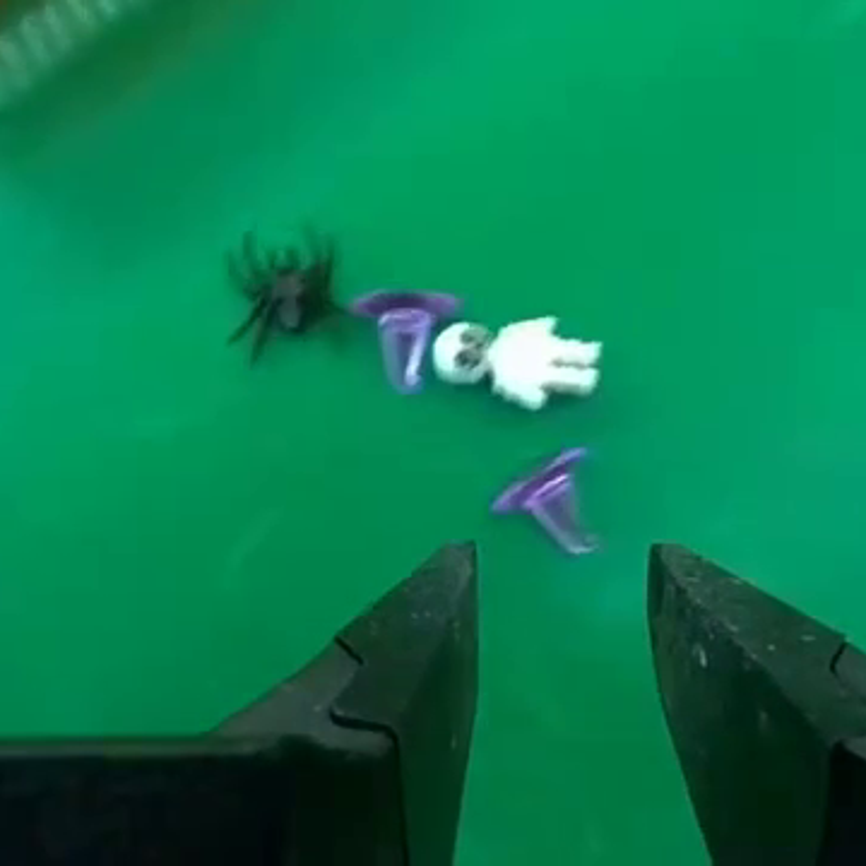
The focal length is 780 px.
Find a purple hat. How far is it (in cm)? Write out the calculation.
Pixel: (549, 496)
Endpoints: (491, 508), (575, 501)
Apparent size = sqrt((575 - 491)^2 + (508 - 501)^2) = 84 px
True size: about 1.9 cm
Distance from the camera = focal length * true size / apparent size = 780 * 1.9 / 84 = 17.6 cm
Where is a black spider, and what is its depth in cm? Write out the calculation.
Pixel: (285, 287)
Endpoints: (244, 295), (330, 295)
Apparent size = 330 - 244 = 86 px
True size: about 2.0 cm
Distance from the camera = focal length * true size / apparent size = 780 * 2.0 / 86 = 18.1 cm
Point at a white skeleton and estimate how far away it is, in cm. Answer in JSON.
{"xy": [518, 362], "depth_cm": 17.2}
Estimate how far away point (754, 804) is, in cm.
7.3
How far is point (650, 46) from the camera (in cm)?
19.7
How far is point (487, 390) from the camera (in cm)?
17.8
